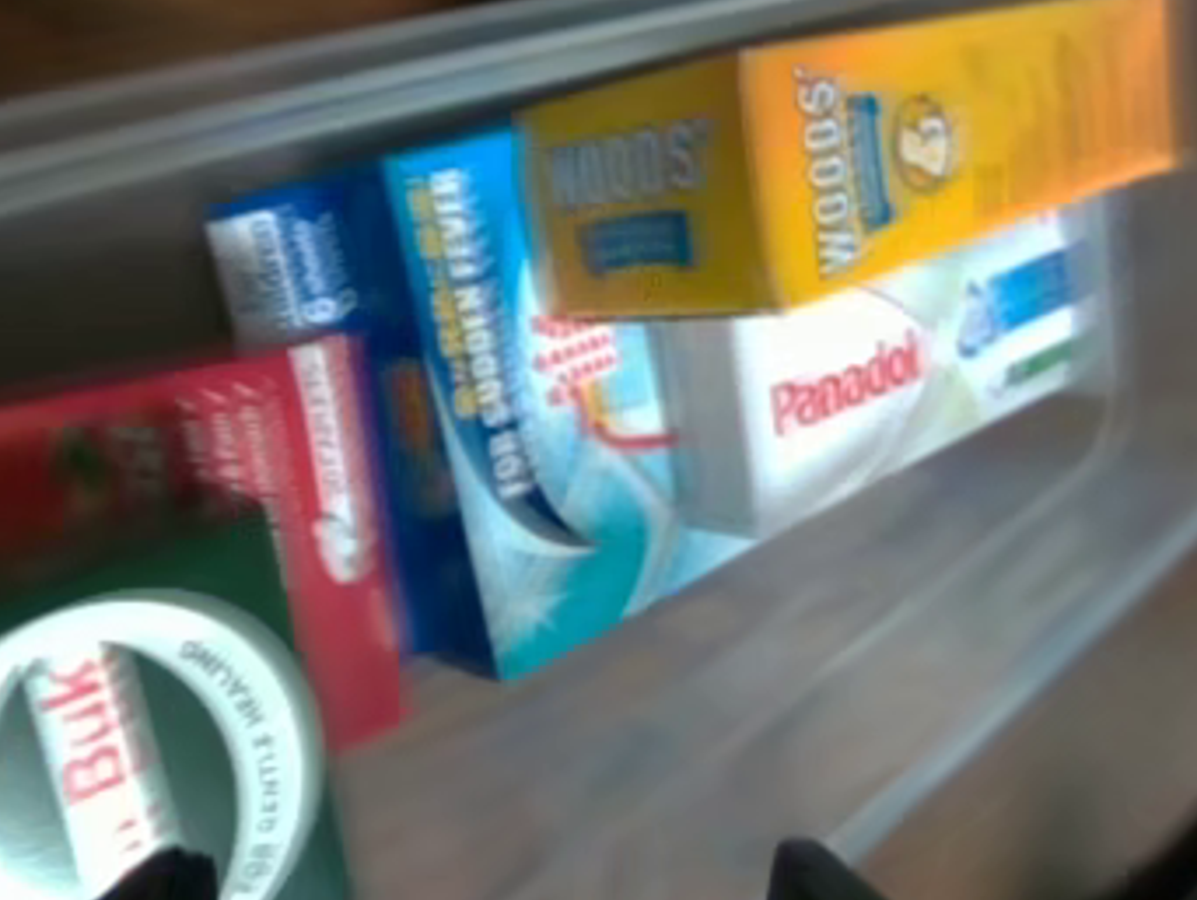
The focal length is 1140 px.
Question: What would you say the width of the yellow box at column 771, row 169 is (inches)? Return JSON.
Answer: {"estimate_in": 1.5}

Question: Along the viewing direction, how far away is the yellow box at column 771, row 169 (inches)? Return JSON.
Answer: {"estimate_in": 6.8}

